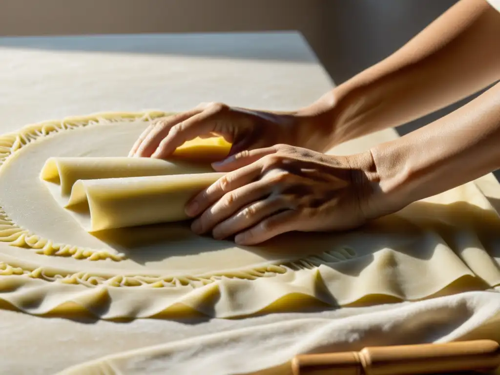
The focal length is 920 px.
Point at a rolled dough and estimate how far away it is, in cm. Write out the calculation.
Pixel: (126, 188)
Edge pixels: (51, 191), (222, 174)
Size in pixels = √((222 − 51)² + (191 − 174)²) = 172 px
Actual size ≈ 15.5 cm
Depth = focal length × actual size / size in pixels = 920 × 15.5 / 172 = 82.9 cm
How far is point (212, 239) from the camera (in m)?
0.827
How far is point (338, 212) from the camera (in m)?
0.828
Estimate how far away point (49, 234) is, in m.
0.813
